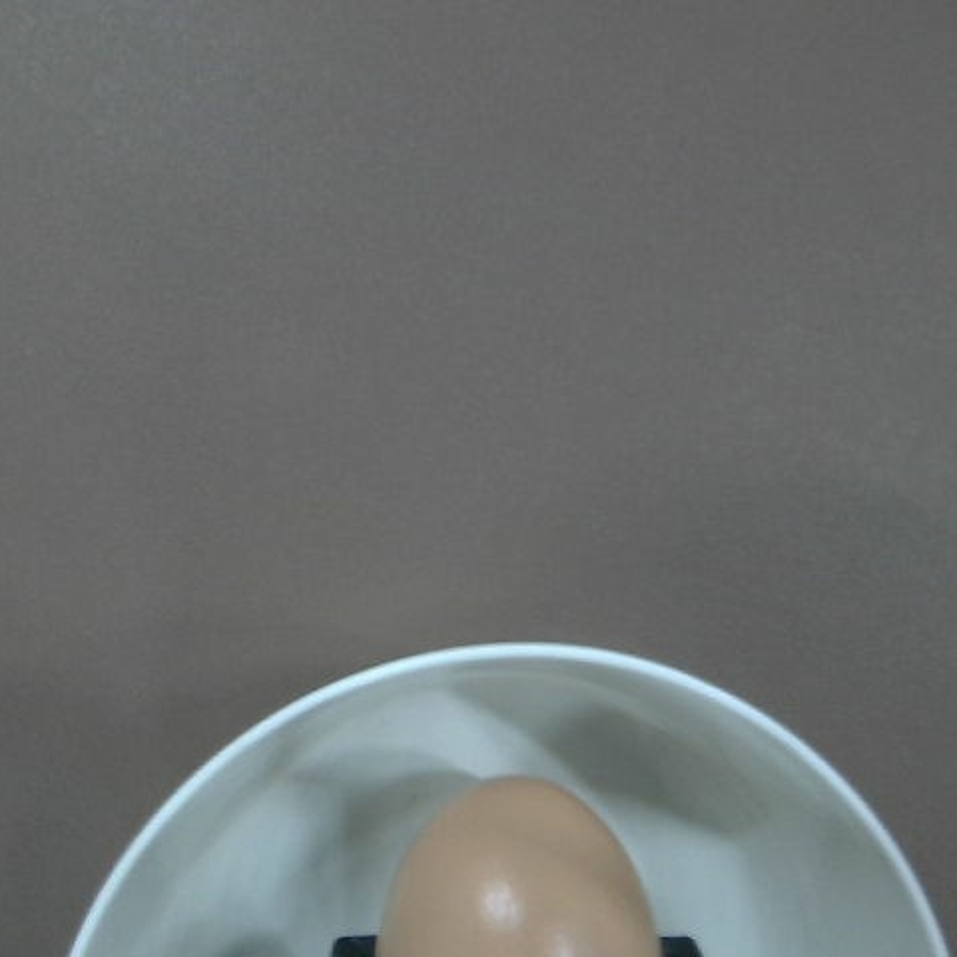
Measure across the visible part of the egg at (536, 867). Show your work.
Actual size ≈ 3.4 cm
Opposite edges: (401, 867), (633, 867)
Size in the image = 633 - 401 = 232 px
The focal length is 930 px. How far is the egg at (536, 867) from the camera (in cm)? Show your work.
Depth = focal length × actual size / size in the image = 930 × 3.4 / 232 = 13.6 cm
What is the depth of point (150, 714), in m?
0.162
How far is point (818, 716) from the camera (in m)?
0.168
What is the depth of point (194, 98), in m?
0.167
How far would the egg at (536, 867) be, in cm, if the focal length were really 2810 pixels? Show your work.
Depth = focal length × actual size / size in the image = 2810 × 3.4 / 232 = 41.2 cm
